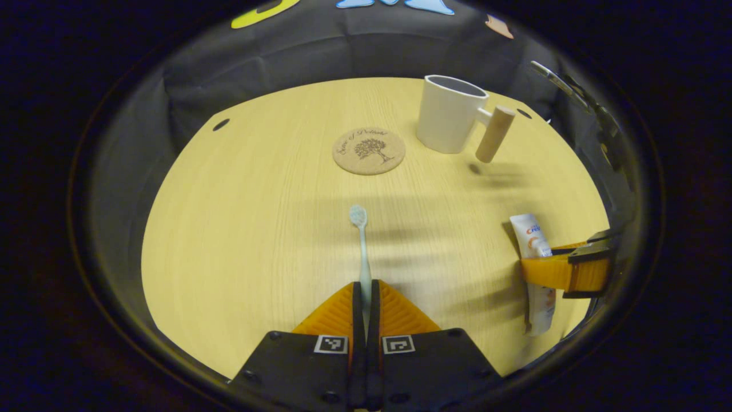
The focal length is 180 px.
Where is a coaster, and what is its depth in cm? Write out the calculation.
Position in the image: (369, 149)
Edges: (332, 151), (405, 151)
Size in pixels = 405 - 332 = 73 px
True size: about 10.0 cm
Depth = focal length * true size / size in pixels = 180 * 10.0 / 73 = 24.7 cm
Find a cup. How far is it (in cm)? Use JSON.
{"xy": [453, 99], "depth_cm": 15.4}
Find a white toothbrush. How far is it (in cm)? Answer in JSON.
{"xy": [357, 213], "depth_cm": 19.3}
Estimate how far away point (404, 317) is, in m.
0.090
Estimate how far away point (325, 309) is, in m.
0.099
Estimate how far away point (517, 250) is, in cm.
16.1
